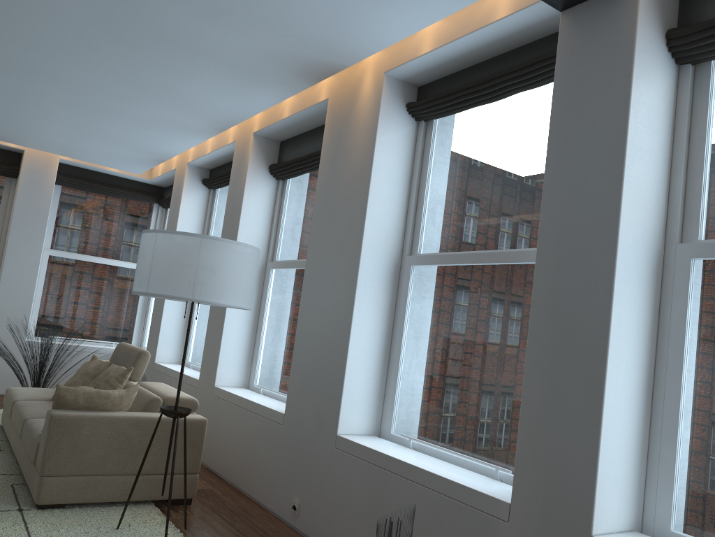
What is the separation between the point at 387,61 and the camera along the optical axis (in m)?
4.02

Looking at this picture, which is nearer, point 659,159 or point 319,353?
point 659,159

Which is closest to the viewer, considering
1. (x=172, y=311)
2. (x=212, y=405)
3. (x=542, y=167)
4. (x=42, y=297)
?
(x=542, y=167)

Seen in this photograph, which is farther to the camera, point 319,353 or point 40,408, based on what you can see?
point 40,408

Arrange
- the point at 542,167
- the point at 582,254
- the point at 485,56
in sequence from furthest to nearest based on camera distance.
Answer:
1. the point at 485,56
2. the point at 542,167
3. the point at 582,254

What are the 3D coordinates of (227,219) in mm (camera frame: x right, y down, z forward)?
(-1240, -462, 5896)

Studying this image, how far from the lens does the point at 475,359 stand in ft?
11.2

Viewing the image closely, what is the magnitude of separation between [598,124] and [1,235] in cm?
761

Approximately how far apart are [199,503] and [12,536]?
4.19ft

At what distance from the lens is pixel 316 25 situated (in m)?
3.52

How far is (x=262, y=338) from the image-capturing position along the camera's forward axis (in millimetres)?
5622

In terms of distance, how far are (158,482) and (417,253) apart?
227 centimetres

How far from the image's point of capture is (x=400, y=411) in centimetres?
386

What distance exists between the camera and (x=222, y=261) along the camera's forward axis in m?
3.43

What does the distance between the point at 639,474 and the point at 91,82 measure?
467cm

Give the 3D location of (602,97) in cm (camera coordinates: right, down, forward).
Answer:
(103, -72, 260)

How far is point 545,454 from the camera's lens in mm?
2537

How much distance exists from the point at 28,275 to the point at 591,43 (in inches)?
284

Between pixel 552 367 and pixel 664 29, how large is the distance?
1.51 m

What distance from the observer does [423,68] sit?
153 inches

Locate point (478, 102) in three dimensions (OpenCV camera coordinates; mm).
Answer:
(718, -983, 3672)

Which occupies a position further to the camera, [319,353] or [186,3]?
[319,353]

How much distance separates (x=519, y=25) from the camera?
10.6 feet
